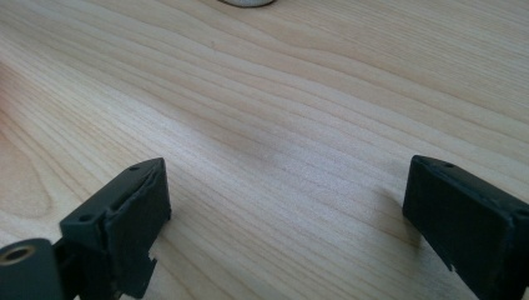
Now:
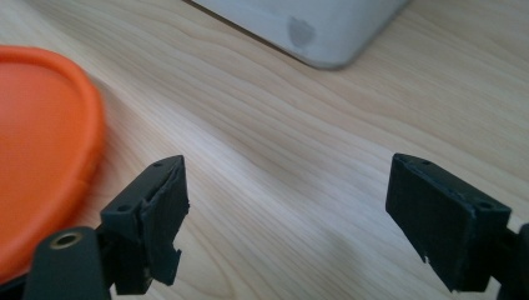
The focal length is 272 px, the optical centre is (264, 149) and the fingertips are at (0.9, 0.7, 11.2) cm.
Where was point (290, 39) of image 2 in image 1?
out of view
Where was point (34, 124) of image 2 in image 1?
out of view
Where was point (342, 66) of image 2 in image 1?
[269, 2]
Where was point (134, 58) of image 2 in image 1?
[18, 10]
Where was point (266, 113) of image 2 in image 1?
[180, 58]
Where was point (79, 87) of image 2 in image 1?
out of view
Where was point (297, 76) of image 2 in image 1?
[217, 17]
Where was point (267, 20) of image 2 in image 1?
out of view
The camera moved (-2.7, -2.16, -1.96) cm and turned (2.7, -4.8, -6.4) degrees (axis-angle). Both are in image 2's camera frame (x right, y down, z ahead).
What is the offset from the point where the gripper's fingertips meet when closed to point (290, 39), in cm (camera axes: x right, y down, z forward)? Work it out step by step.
Match in image 1: out of view, so can't triangulate
Depth ≈ 17.1 cm
Right of the camera = (x − centre x) × depth / focal length = (290 − 264) × 17.1 / 272 = 1.6 cm
Down from the camera = (y − centre y) × depth / focal length = (39 − 149) × 17.1 / 272 = -6.9 cm
From the fingertips = (right, down, depth) − fingertips = (1.6, -6.9, 17.1) − (0.9, 0.7, 11.2) = (0.7, -7.6, 5.9) cm
Between the fingers? no
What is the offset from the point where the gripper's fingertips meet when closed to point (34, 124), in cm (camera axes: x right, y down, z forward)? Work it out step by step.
Match in image 1: out of view, so can't triangulate
Depth ≈ 15.8 cm
Right of the camera = (x − centre x) × depth / focal length = (34 − 264) × 15.8 / 272 = -13.4 cm
Down from the camera = (y − centre y) × depth / focal length = (124 − 149) × 15.8 / 272 = -1.5 cm
From the fingertips = (right, down, depth) − fingertips = (-13.4, -1.5, 15.8) − (0.9, 0.7, 11.2) = (-14.3, -2.2, 4.6) cm
Between the fingers? no
